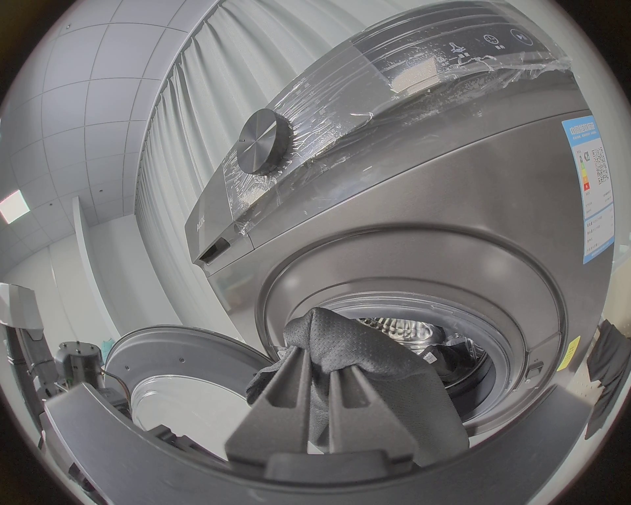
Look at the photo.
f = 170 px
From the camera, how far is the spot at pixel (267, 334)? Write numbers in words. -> twenty-nine centimetres
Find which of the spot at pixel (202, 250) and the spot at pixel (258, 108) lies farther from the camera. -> the spot at pixel (258, 108)
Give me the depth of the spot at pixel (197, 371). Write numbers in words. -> twenty-two centimetres
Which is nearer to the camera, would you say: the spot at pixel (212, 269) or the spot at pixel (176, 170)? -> the spot at pixel (212, 269)
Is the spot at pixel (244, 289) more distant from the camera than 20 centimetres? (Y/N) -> Y
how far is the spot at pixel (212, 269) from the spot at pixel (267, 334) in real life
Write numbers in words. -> sixteen centimetres
